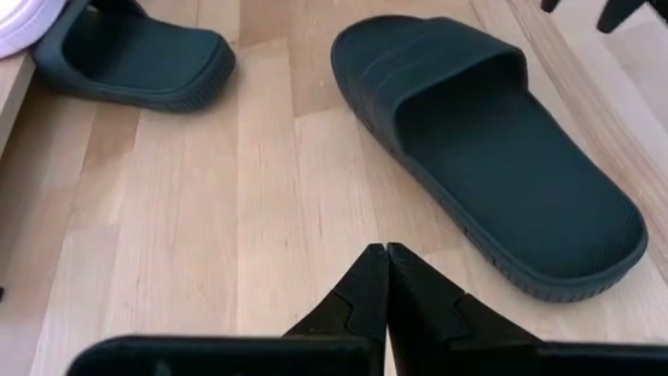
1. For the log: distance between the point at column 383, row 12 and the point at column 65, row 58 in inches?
10.7
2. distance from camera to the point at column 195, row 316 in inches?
9.6
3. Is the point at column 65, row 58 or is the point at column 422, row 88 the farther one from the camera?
point at column 65, row 58
